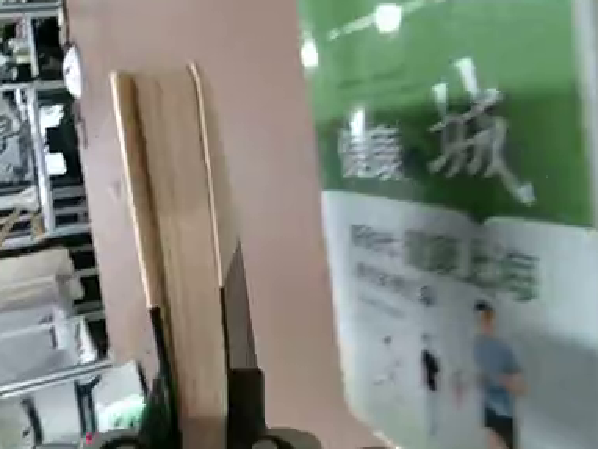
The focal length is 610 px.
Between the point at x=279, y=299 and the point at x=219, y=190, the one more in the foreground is the point at x=219, y=190.
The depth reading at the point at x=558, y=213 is 18.8 centimetres.
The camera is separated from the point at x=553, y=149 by 18.4 centimetres.
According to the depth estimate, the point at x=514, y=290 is 21.4 centimetres from the camera.
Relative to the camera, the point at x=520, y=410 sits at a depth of 22.3 centimetres.
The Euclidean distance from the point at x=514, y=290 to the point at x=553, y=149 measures 5.3 centimetres.
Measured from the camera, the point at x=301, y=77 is 42.1 centimetres away.
